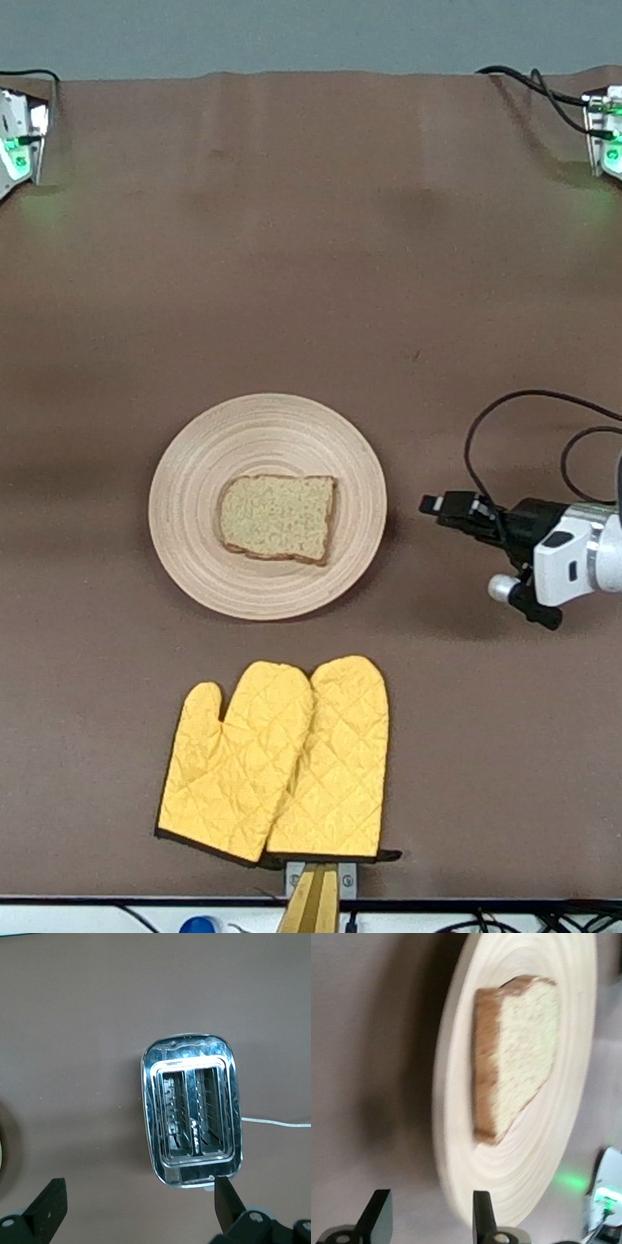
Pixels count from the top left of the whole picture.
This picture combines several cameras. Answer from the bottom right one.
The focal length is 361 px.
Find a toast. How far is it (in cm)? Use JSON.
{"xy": [517, 1057], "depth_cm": 27.4}
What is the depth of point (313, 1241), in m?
0.193
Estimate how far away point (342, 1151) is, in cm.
19.8
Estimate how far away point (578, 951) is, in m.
0.368
